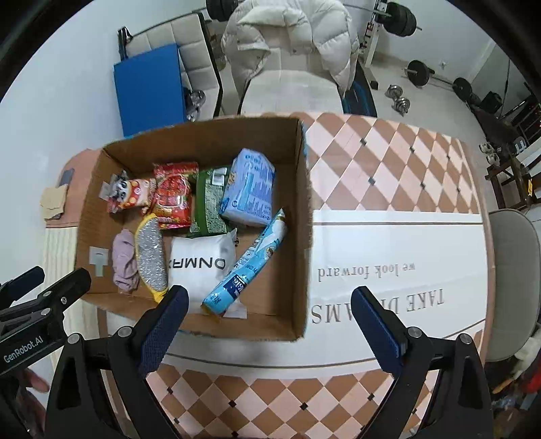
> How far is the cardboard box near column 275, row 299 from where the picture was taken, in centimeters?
Roughly 28.7 centimeters.
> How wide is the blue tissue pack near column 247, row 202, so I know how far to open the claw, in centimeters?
My estimate is 6.3 centimeters.
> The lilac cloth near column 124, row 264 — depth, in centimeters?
Maybe 26.4 centimeters.
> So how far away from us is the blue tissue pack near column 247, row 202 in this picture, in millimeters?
The depth is 260 millimeters.
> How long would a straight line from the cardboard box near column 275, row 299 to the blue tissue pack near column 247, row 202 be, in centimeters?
14.2 centimeters or so.
